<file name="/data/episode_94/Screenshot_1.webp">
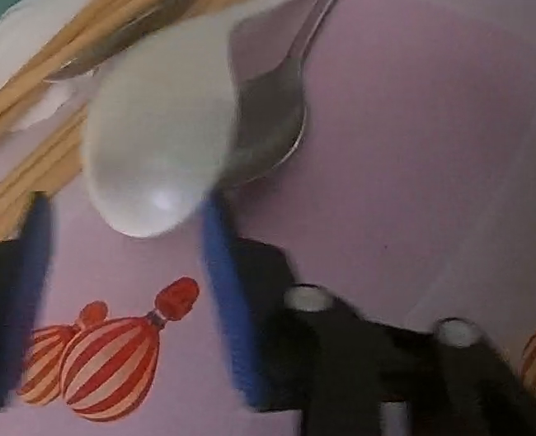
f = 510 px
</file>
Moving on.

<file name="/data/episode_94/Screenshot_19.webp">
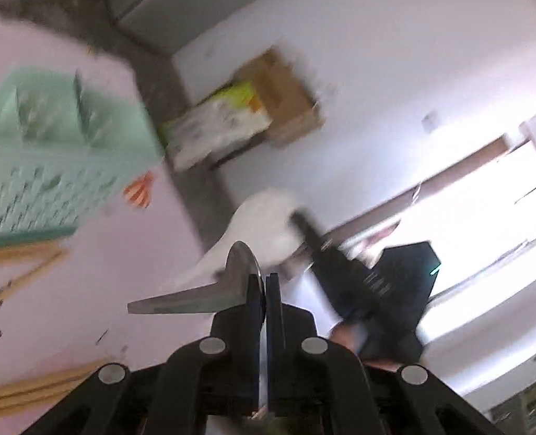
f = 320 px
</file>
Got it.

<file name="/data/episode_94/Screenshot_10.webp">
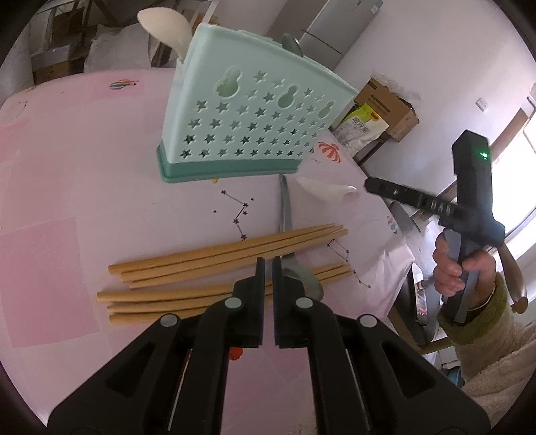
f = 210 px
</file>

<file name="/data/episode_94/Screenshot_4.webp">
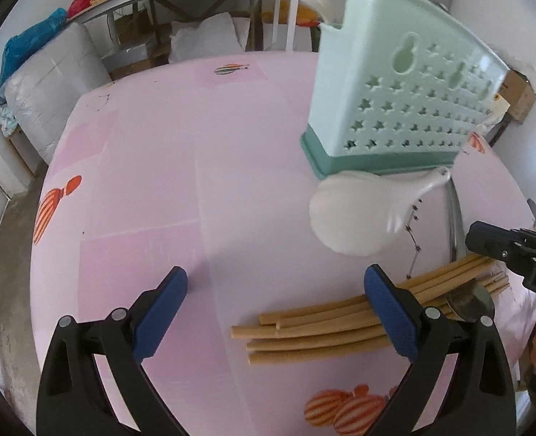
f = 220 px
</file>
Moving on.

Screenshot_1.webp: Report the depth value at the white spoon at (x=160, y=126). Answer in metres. Roughly 0.13 m
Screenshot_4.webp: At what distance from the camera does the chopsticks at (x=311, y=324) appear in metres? Roughly 0.10 m
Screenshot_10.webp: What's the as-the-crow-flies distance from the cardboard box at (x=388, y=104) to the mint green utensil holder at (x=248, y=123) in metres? Roughly 1.61 m
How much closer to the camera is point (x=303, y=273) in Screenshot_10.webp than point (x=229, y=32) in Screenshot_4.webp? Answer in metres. 0.83 m
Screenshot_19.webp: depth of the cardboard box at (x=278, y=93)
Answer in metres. Roughly 1.62 m
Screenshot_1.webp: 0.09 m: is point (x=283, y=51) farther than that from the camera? Yes
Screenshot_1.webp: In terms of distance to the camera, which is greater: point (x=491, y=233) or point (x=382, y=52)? Point (x=382, y=52)
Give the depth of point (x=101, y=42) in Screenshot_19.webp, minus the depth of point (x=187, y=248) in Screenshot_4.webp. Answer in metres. 1.25 m
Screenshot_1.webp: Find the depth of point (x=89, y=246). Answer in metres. Roughly 0.15 m
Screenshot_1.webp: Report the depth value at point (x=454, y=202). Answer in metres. Roughly 0.13 m
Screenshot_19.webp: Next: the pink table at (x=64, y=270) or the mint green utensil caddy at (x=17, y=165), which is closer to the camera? The mint green utensil caddy
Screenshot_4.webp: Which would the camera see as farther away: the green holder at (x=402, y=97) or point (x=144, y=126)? Point (x=144, y=126)
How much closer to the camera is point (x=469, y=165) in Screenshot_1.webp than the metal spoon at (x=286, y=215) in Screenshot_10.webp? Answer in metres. 0.10 m
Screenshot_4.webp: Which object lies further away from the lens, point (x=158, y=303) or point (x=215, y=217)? Point (x=215, y=217)
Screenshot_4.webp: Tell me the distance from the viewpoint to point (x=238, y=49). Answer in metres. Roughly 1.12 m
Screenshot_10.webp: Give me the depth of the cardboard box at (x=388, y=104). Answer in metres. Roughly 1.23 m
